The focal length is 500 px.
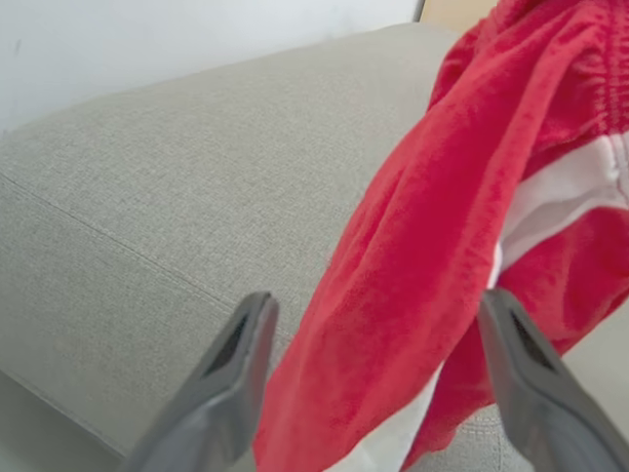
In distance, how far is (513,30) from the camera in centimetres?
13.8

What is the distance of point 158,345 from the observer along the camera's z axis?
0.387 m

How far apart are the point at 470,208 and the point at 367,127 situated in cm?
44.4

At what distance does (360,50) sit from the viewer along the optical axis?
2.557 ft

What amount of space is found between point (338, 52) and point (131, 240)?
0.479 metres

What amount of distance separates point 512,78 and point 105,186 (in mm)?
379

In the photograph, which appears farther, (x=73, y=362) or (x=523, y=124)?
(x=73, y=362)

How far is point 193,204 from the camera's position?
1.392 feet

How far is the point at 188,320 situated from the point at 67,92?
17.37 inches

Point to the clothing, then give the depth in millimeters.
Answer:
[528,130], 122 millimeters

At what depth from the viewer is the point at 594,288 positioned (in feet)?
0.463

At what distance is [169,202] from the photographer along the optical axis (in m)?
0.425

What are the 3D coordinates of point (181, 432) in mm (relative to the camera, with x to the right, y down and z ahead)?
(-19, 29, 74)

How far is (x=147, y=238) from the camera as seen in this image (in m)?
0.405

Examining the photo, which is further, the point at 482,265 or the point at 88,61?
the point at 88,61

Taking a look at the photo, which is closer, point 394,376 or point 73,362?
point 394,376

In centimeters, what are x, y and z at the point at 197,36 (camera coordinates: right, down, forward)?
(-18.1, -31.2, 82.2)

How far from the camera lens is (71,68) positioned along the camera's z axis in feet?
2.175
